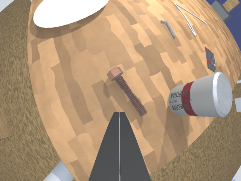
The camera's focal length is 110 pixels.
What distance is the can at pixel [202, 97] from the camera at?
Around 11.4 centimetres
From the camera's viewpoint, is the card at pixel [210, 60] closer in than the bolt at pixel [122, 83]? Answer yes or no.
No
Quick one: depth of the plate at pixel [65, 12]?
Around 21.6 centimetres
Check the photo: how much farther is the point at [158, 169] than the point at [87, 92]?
Around 86.2 centimetres
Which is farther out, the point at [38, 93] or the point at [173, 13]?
The point at [173, 13]
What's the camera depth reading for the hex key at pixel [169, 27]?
Around 24.4 centimetres
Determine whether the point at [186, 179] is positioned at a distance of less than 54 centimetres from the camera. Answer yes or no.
No
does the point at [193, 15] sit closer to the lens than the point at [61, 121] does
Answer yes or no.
No
